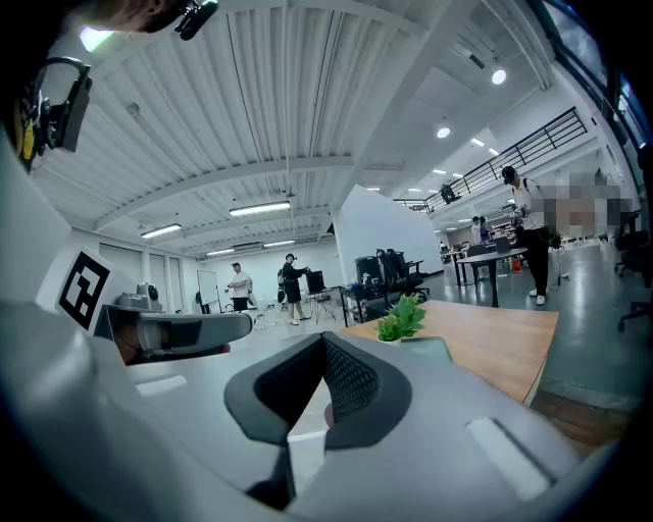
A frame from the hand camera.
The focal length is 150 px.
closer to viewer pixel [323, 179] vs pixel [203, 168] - pixel [203, 168]
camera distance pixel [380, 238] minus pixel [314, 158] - 2.22 m
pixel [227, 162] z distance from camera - 1.72 m
